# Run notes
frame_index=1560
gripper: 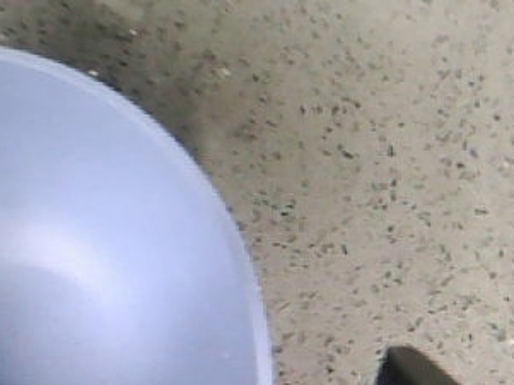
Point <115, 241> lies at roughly 0.227 m from the camera.
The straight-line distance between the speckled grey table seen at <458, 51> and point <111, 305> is 0.128 m.
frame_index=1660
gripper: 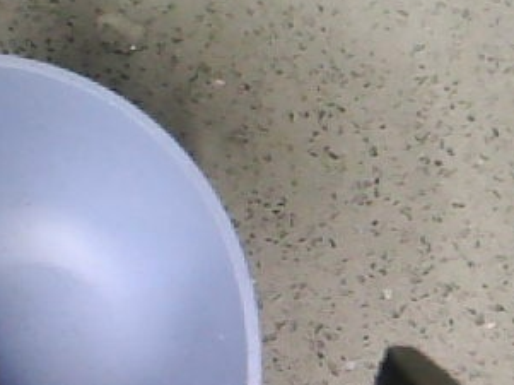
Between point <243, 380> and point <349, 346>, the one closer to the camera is point <243, 380>.
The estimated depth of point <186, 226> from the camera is 0.212 m.
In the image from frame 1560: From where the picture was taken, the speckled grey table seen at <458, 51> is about 0.258 m away.
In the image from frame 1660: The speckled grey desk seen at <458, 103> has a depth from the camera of 0.274 m.
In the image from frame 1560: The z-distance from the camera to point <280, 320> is 0.242 m.
